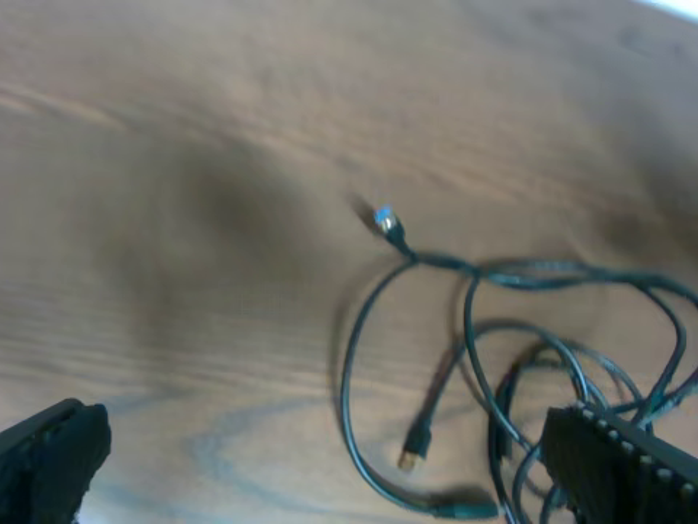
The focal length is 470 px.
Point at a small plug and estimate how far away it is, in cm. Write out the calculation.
Location: (418, 441)
Edges: (407, 472), (425, 420)
Span in pixels = sqrt((425 - 407)^2 + (472 - 420)^2) = 55 px
Actual span: about 3.8 cm
Distance from the camera = focal length * actual span / span in pixels = 470 * 3.8 / 55 = 32.5 cm
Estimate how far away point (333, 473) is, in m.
0.315
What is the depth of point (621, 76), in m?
0.558
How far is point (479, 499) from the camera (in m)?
0.340
